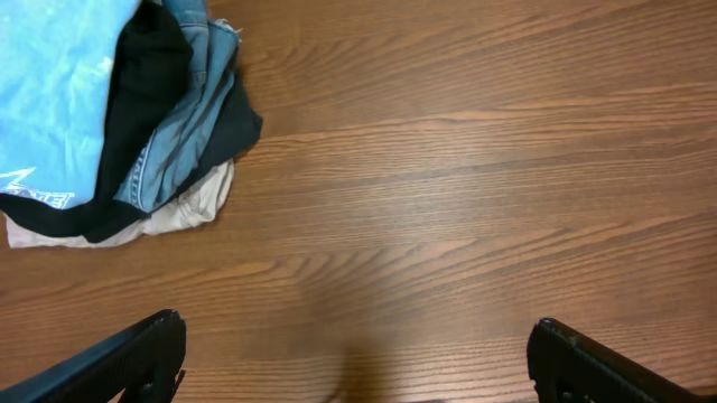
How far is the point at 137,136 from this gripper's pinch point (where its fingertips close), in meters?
0.331

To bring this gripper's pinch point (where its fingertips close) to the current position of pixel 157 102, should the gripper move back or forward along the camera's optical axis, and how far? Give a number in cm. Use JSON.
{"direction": "forward", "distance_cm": 23.7}

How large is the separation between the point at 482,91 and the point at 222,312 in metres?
0.438

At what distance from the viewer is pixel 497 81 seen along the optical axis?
1.546 feet

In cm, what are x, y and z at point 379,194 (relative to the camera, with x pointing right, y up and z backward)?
(2.5, 1.0, -46.4)

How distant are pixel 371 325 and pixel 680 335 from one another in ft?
1.188

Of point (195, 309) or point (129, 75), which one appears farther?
point (195, 309)

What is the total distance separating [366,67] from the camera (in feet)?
1.590

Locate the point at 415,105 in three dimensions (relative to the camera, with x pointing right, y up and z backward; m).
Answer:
(0.072, 0.126, -0.474)

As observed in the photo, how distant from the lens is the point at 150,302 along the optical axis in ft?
1.532

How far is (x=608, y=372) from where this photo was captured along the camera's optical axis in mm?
67

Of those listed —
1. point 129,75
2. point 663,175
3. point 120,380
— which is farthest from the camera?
point 663,175

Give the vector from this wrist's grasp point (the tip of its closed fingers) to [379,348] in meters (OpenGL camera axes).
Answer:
(0.025, -0.144, -0.347)

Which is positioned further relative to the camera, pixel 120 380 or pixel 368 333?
pixel 368 333

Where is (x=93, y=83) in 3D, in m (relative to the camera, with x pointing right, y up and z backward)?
(-0.221, 0.099, -0.300)

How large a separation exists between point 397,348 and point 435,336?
4.9cm

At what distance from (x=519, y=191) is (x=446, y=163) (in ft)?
0.316

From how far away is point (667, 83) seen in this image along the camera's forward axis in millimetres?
457

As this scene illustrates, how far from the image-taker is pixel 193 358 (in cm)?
45.5

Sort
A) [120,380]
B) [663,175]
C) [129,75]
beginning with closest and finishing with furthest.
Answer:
1. [120,380]
2. [129,75]
3. [663,175]

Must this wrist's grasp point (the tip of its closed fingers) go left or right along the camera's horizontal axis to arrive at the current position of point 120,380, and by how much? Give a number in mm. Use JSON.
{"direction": "left", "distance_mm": 46}

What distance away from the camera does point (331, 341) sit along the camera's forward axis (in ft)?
1.466

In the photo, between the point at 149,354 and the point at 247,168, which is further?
the point at 247,168

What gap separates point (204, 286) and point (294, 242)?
12.9 cm

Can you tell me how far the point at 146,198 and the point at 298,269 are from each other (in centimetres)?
19.0

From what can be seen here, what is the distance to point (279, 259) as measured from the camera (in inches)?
18.21

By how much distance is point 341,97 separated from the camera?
1.582 feet
